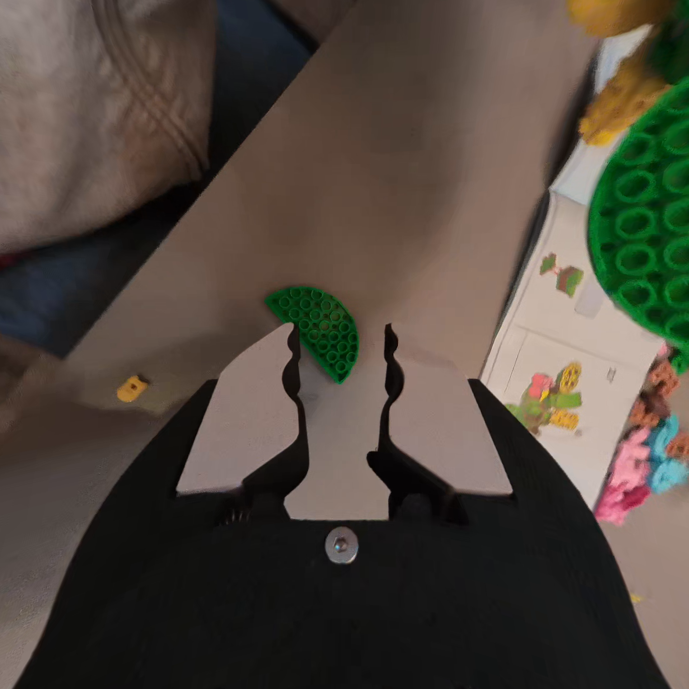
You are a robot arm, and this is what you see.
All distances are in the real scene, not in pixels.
* **Distance (point x=34, y=399, point x=69, y=200):** 0.11 m
* **straight-line distance point x=279, y=24 to point x=99, y=419:** 0.37 m
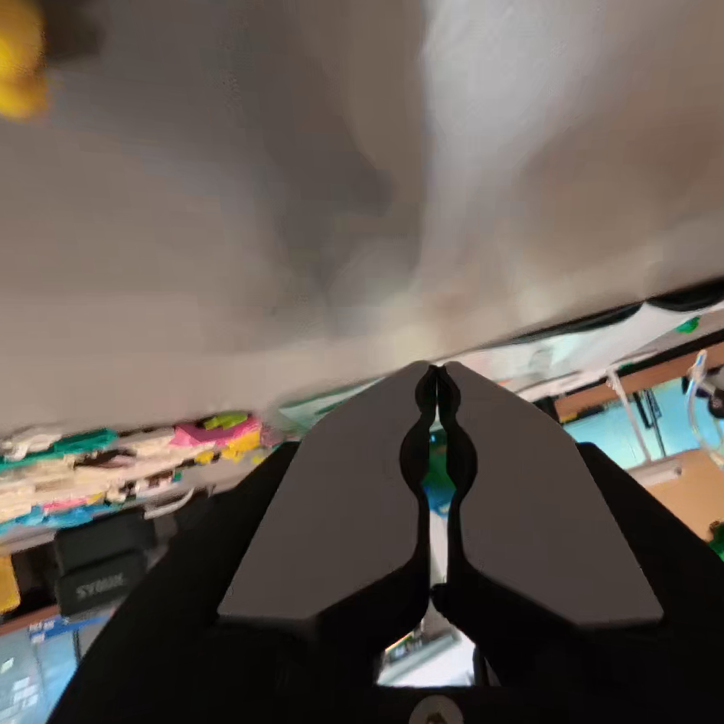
* **Distance (point x=622, y=49, point x=563, y=440):** 0.06 m
* **straight-line distance point x=536, y=279 to point x=126, y=527:** 0.51 m
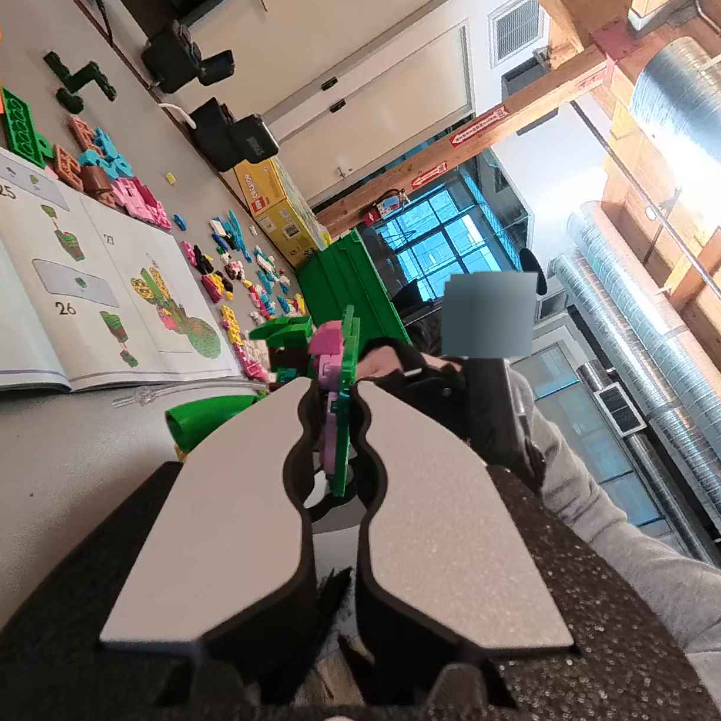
* **Distance (point x=387, y=660, point x=10, y=91):** 0.35 m
* **straight-line distance point x=364, y=68 to point x=328, y=264:** 4.42 m
